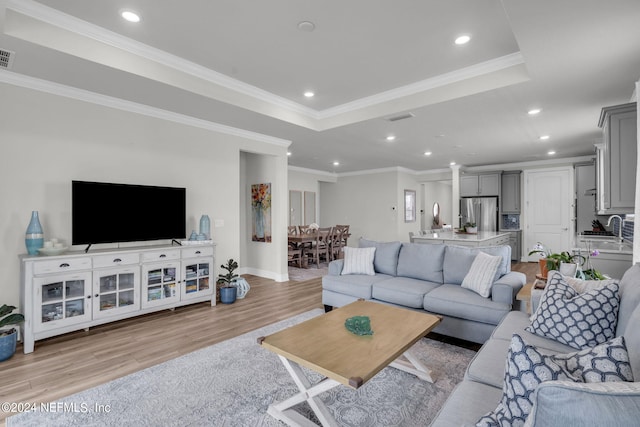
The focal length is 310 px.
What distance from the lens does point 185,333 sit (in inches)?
133

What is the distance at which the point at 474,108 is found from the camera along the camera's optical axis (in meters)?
3.99

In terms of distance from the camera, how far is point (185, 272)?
4082mm

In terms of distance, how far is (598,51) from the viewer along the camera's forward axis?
2.56m

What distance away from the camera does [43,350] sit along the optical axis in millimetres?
2957

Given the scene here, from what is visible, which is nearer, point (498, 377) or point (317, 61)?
point (498, 377)

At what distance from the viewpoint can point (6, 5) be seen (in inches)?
93.7

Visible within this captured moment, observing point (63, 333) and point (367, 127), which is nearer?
point (63, 333)

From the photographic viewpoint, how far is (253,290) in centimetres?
523

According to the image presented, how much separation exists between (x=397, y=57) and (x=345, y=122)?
1.50 metres

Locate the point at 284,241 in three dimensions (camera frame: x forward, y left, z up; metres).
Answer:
(5.97, 0.68, -0.53)

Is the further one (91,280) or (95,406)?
(91,280)

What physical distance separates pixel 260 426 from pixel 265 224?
443 centimetres

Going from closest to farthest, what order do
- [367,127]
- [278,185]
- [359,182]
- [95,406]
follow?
[95,406] → [367,127] → [278,185] → [359,182]

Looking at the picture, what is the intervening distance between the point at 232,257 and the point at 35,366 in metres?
2.67

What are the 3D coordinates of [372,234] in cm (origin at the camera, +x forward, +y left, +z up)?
(982, -165, -66)

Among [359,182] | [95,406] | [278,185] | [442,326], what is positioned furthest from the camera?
[359,182]

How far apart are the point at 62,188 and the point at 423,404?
4.06 metres

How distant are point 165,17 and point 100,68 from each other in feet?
2.88

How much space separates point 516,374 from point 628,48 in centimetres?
301

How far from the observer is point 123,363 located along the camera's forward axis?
8.89 ft

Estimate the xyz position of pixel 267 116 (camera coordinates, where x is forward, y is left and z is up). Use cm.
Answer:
(427, 71, 132)

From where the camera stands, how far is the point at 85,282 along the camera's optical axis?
128 inches
